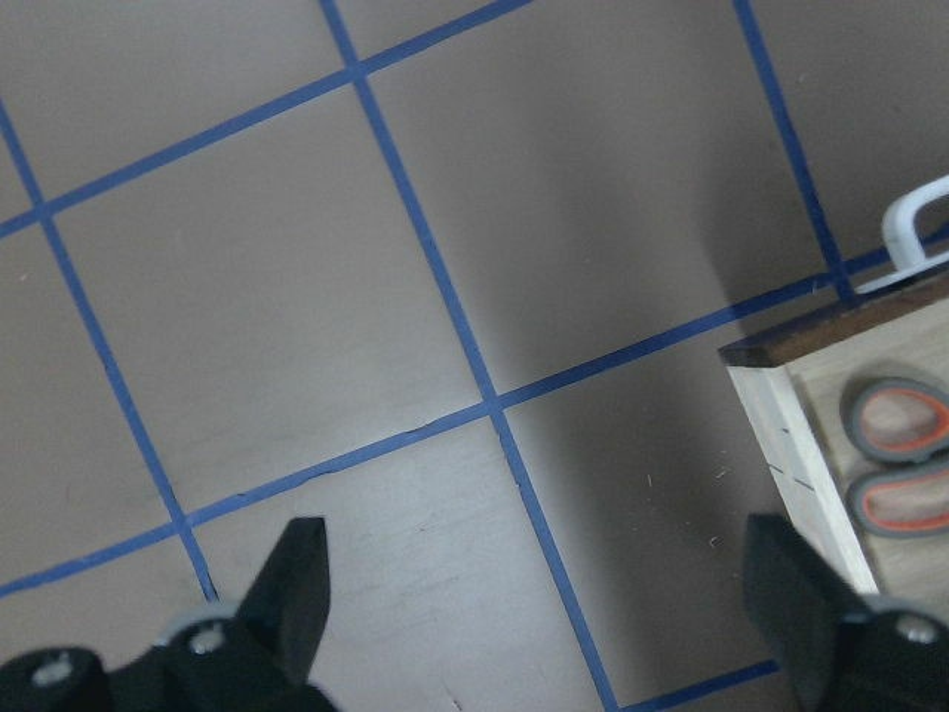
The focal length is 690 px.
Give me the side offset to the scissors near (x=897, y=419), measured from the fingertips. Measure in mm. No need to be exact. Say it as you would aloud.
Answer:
Right: one hundred seventy-eight millimetres.
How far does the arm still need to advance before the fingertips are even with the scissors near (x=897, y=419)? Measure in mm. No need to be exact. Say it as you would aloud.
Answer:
One hundred sixty-nine millimetres.
